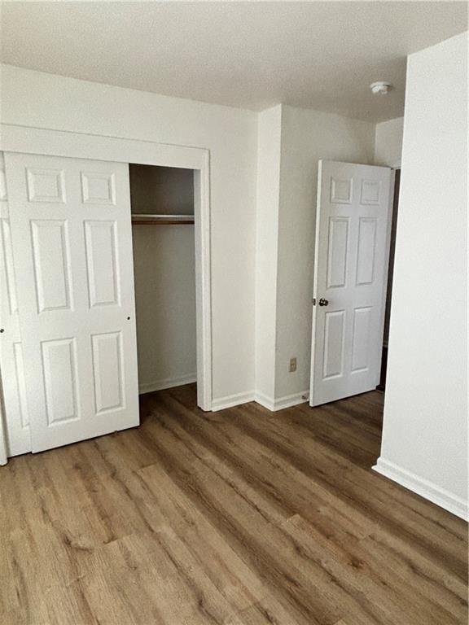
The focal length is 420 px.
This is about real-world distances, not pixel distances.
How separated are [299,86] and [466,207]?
1365 mm

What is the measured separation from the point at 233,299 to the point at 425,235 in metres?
1.62

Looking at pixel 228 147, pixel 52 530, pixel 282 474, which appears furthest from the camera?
pixel 228 147

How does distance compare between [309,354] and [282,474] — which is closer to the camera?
[282,474]

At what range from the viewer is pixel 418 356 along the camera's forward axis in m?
2.38

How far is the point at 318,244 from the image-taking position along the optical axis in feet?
10.8

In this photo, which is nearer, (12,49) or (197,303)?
(12,49)

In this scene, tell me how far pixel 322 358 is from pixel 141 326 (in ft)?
5.40

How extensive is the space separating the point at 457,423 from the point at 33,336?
2.57 metres

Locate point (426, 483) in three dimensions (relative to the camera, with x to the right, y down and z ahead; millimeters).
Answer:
(1091, 975, 2393)

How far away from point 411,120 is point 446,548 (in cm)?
219

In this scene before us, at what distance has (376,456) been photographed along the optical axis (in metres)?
2.83

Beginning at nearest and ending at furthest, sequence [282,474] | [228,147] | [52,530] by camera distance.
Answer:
[52,530] → [282,474] → [228,147]

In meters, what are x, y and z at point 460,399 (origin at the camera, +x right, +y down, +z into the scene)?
(1.18, 0.45, 2.20)

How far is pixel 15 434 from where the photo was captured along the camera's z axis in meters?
2.79

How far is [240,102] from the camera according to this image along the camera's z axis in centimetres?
305

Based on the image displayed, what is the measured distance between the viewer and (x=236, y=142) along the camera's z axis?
326 centimetres

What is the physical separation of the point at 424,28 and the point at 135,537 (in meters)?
2.80

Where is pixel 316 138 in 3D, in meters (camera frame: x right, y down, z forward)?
(0.65, -1.38, 3.35)

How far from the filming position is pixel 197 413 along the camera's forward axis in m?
3.51

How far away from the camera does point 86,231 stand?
2811 millimetres

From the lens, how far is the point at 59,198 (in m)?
2.68

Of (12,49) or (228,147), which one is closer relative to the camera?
(12,49)
